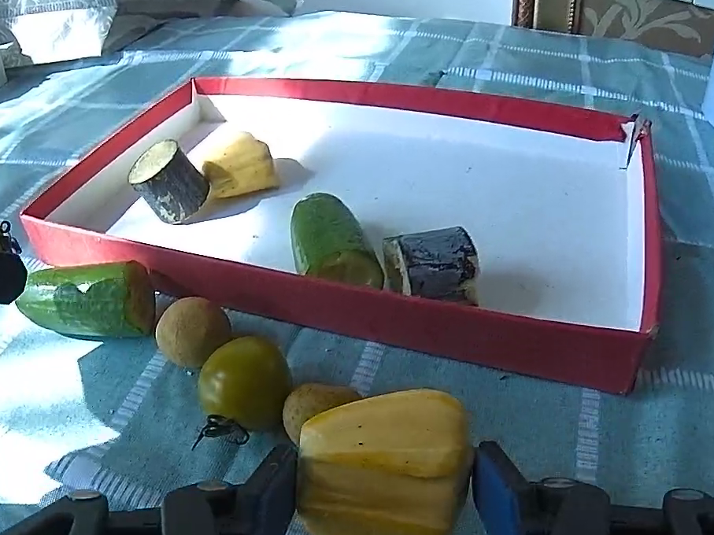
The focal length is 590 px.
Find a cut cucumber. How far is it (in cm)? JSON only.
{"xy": [92, 300], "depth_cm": 23.2}
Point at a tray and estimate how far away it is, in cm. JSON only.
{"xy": [470, 336], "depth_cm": 22.4}
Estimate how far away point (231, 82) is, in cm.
39.2
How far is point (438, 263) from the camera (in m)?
0.234
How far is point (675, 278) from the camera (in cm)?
27.5
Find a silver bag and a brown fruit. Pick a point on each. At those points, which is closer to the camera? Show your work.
Silver bag: pixel (37, 5), depth ≈ 52.6 cm
Brown fruit: pixel (192, 332), depth ≈ 22.5 cm
Comparison: 22.5 < 52.6
Answer: brown fruit
